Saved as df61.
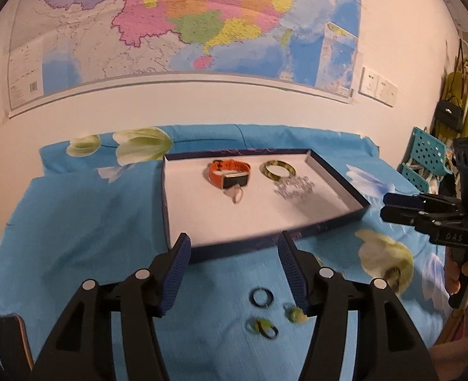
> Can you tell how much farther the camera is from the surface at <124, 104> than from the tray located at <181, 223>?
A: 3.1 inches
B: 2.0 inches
A
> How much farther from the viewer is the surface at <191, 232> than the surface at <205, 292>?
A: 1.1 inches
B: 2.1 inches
B
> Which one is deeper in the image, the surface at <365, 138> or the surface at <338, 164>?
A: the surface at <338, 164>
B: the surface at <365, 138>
B
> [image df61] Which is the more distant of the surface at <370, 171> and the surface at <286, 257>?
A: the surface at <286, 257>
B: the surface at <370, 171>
B
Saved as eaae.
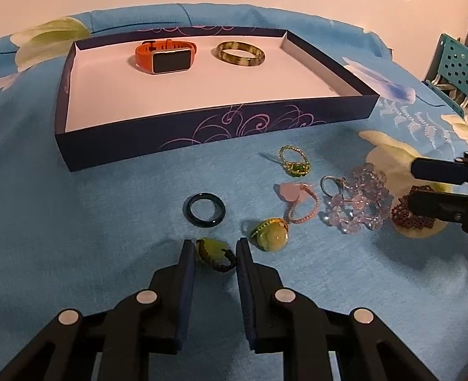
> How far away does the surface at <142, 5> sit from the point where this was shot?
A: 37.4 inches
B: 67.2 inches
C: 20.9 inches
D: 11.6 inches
D
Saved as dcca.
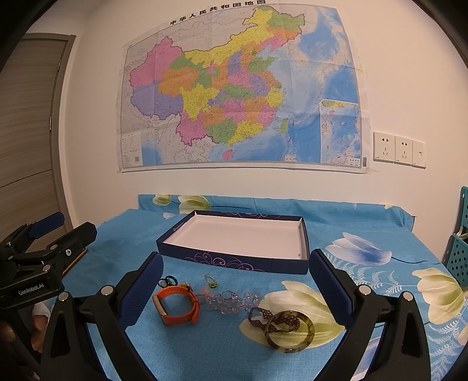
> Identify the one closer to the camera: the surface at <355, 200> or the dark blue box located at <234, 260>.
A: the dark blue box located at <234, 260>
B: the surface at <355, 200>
A
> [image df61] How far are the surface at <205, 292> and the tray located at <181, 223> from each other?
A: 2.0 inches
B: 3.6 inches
B
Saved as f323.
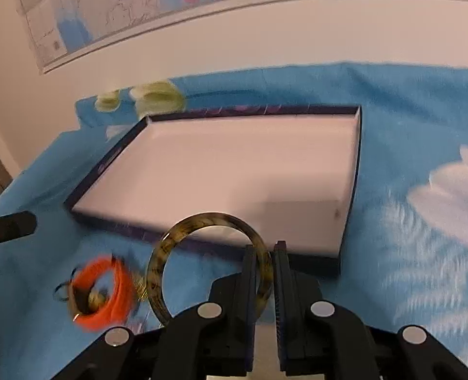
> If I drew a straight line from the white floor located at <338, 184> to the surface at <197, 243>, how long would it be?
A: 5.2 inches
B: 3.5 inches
A
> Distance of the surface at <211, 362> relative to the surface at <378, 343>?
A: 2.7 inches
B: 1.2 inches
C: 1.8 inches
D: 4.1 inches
C
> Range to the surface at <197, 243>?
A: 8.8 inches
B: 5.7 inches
A
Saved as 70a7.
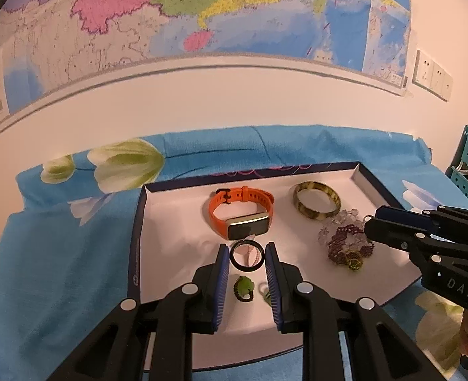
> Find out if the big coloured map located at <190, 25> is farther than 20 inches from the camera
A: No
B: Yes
A
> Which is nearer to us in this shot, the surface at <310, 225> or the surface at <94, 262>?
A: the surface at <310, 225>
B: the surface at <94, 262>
B
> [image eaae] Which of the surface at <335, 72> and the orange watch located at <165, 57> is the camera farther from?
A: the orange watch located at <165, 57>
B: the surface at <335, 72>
B
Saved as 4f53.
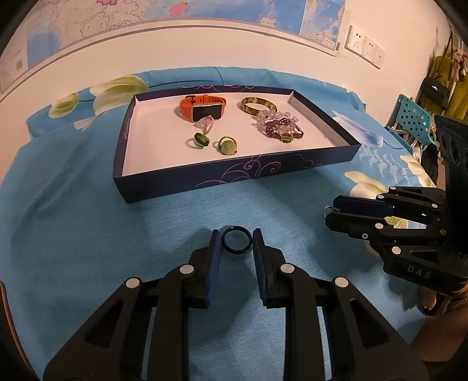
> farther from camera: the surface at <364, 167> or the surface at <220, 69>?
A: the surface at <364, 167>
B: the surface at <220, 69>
B
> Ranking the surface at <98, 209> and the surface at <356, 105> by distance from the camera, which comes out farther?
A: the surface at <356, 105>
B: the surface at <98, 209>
A
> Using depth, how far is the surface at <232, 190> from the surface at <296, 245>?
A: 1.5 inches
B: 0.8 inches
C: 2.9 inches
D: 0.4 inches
C
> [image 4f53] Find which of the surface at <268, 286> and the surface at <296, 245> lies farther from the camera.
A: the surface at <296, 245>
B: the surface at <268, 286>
A
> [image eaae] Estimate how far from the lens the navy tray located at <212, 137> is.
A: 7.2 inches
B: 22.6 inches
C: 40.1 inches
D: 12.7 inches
A
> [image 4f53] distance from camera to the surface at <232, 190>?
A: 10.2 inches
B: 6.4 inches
B
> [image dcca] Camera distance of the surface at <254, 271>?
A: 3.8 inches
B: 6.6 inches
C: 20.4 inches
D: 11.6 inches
D
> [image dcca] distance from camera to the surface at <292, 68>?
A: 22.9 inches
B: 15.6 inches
B
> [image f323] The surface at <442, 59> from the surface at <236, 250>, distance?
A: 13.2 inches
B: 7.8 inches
A
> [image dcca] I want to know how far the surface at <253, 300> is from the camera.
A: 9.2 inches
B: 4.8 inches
A
